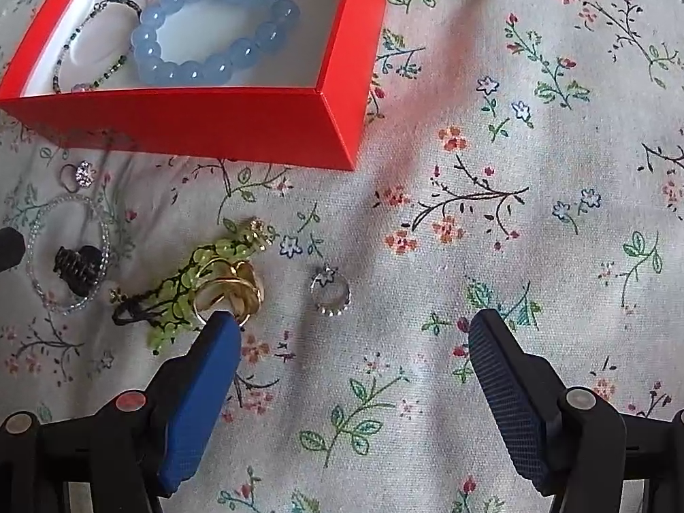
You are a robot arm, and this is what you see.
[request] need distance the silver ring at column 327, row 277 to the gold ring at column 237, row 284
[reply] 0.034 m.
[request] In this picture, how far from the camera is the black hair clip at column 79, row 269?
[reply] 0.167 m.
